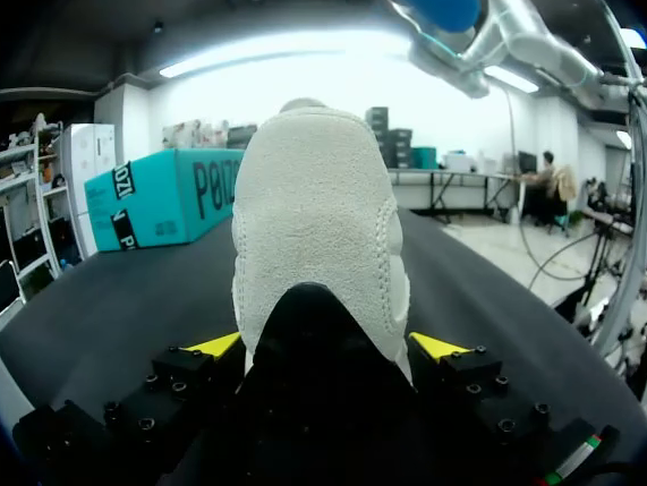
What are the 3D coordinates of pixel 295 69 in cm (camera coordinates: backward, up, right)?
(-256.1, 230.4, -38.7)

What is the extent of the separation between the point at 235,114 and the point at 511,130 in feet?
14.057

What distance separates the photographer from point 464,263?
228mm

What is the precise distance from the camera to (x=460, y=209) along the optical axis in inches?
126.71

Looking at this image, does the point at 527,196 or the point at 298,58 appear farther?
the point at 527,196

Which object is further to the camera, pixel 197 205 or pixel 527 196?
pixel 527 196

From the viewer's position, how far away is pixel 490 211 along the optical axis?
3210 mm

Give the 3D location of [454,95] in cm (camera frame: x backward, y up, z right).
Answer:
(-258.9, 214.0, 187.7)

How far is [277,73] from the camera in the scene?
8.435 ft

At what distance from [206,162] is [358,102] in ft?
9.519

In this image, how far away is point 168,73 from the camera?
2130 millimetres

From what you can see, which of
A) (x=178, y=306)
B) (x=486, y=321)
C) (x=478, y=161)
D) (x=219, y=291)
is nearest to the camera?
(x=486, y=321)

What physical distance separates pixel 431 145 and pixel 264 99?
7.588 feet

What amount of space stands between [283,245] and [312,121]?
48 mm

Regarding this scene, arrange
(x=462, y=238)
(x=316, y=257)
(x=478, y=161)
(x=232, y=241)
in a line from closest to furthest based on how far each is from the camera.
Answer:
(x=316, y=257) → (x=232, y=241) → (x=462, y=238) → (x=478, y=161)

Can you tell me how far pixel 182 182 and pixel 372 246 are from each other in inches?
14.20

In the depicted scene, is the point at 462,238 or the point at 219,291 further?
the point at 462,238

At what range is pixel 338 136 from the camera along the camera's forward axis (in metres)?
0.083

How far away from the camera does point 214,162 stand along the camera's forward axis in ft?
1.437

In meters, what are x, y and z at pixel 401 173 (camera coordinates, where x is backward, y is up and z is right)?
(-3.028, 0.939, 1.052)

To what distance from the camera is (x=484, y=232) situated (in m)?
2.516

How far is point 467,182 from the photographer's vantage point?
10.156ft

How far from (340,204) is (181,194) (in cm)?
34.6
